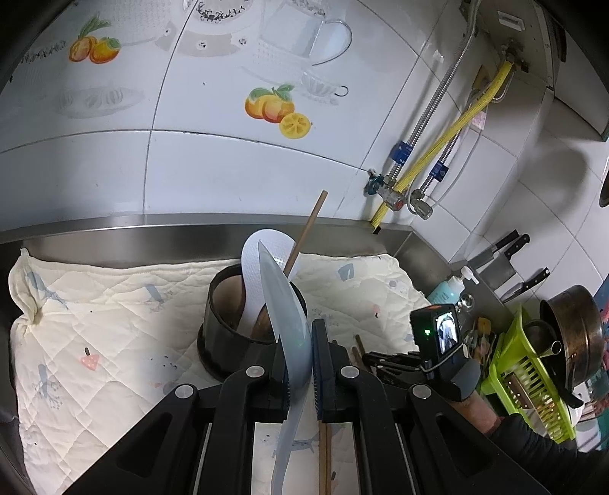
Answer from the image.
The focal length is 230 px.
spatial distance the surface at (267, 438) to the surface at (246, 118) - 14.7in
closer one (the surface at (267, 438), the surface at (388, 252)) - the surface at (267, 438)
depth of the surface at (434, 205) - 22.5in
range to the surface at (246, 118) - 9.1in
